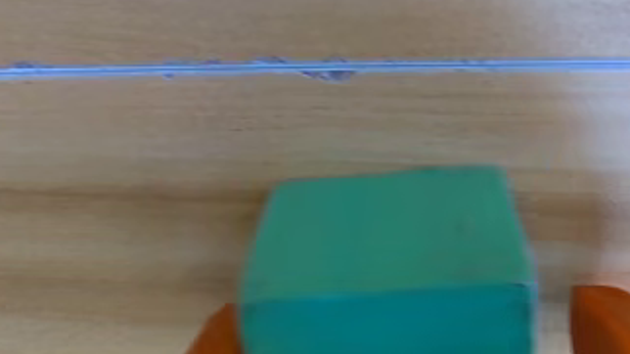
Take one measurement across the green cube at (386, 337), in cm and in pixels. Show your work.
True size ≈ 4.0 cm
Edges: (244, 348), (535, 326)
Apparent size = √((535 - 244)² + (348 - 326)²) = 292 px
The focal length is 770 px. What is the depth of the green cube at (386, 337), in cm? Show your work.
Depth = focal length × true size / apparent size = 770 × 4.0 / 292 = 10.5 cm
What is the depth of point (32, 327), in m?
0.156
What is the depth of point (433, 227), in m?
0.116
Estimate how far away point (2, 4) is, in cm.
12.3
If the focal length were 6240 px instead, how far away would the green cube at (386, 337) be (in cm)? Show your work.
Depth = focal length × true size / apparent size = 6240 × 4.0 / 292 = 85.5 cm
